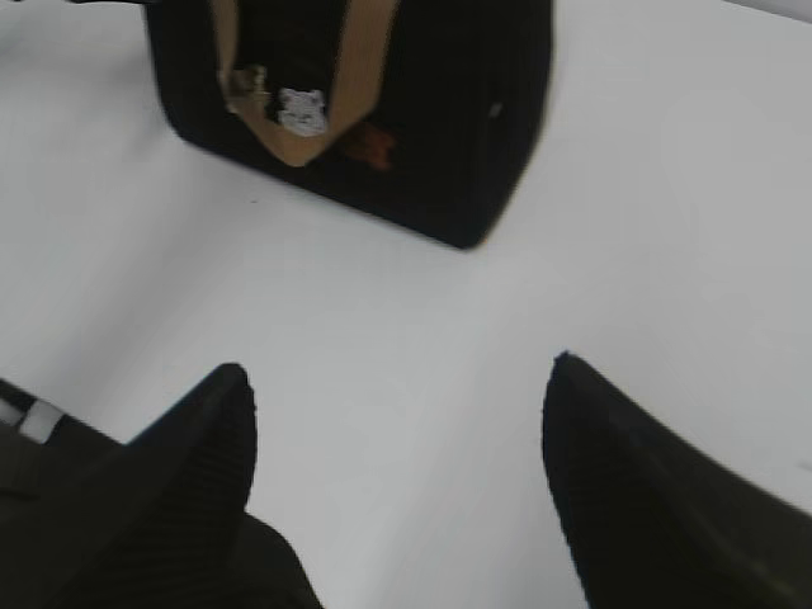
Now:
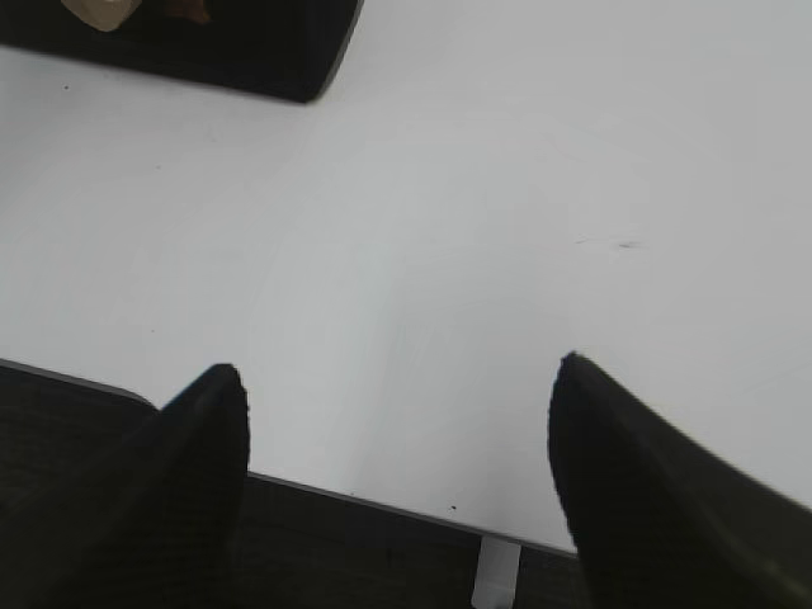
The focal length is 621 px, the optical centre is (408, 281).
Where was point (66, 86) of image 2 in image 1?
[253, 203]
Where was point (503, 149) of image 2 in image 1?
[661, 324]
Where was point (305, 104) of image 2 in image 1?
[464, 251]
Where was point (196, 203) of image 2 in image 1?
[349, 337]
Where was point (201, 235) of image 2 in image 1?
[349, 371]
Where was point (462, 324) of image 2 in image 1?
hidden
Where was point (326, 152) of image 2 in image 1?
[478, 302]
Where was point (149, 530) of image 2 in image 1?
on the gripper
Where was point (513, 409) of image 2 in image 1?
out of view
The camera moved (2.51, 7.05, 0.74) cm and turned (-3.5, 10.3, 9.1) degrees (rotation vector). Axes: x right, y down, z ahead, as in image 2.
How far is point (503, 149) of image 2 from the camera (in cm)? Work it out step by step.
Same point in image 1: (661, 324)
Lens distortion: small
Corrected for the turn = (661, 324) rotated by (3.5, -10.3, -9.1) degrees = (539, 255)
Parallax in y = 255 − 149 = 106 px
Pixels from centre = 255 − 281 = -26 px
Depth = (focal length × move down − pixels from centre × move ahead) ÷ parallax = (621 × 7.05 − (-26) × 0.74) ÷ 106 = (4378.05 − (-19.24)) ÷ 106 = 4397.29 ÷ 106 = 41.5 cm
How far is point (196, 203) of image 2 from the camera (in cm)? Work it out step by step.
Same point in image 1: (349, 337)
Lens distortion: small
Corrected for the turn = (349, 337) rotated by (3.5, -10.3, -9.1) degrees = (241, 318)
Parallax in y = 318 − 203 = 115 px
Pixels from centre = 318 − 281 = 37 px
Depth = (focal length × move down − pixels from centre × move ahead) ÷ parallax = (621 × 7.05 − 37 × 0.74) ÷ 115 = (4378.05 − 27.38) ÷ 115 = 4350.67 ÷ 115 = 37.8 cm
